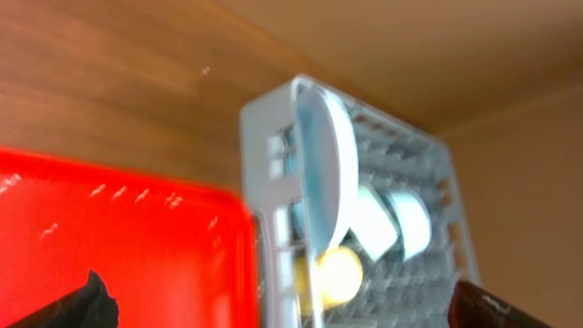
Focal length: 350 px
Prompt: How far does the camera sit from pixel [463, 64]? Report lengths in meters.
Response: 0.738 m

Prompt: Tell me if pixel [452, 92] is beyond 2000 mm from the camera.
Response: no

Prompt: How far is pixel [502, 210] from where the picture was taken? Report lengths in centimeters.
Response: 83.5 cm

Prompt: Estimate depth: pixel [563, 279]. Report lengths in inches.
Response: 28.9 in

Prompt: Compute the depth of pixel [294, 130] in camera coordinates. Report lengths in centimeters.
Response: 43.0 cm

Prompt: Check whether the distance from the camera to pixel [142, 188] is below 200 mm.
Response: no

